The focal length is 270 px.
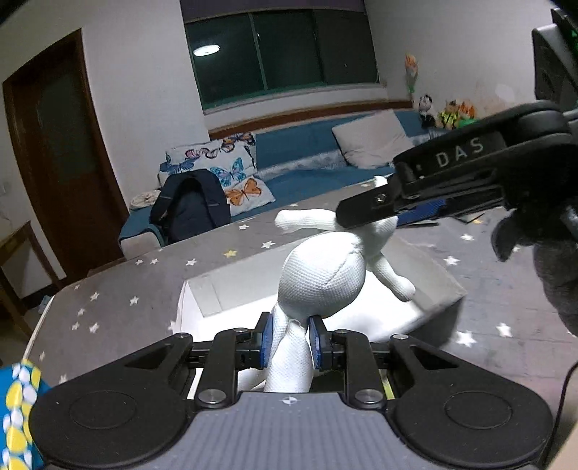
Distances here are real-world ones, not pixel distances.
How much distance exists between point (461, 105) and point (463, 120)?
0.176 m

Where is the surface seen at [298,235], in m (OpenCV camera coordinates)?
(0.013, -0.038, 0.531)

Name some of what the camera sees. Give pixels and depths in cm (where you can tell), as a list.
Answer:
- open white-lined cardboard box (202, 307): 36.1 cm
- white mesh stuffed doll (322, 278)
- grey star-patterned tablecloth (119, 304): 44.2 cm
- backpack (192, 206): 127.9 cm

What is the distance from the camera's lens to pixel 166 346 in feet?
0.286

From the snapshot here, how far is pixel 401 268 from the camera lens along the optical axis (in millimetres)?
339

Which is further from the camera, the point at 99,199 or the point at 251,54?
the point at 251,54

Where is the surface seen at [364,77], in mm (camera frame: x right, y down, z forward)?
(840, -2032, 2530)

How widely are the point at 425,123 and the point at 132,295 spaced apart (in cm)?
258.9

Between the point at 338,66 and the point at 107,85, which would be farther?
the point at 338,66

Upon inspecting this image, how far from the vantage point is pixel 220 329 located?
34.9cm

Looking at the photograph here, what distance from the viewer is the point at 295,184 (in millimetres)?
1745

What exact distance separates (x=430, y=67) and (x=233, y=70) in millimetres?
1911

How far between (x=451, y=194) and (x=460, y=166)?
0.022m

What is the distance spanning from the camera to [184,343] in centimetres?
9.2

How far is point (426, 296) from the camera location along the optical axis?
29.9cm

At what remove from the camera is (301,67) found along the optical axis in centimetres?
232.7

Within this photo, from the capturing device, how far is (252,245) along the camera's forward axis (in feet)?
1.742

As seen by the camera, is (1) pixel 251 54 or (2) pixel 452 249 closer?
(2) pixel 452 249
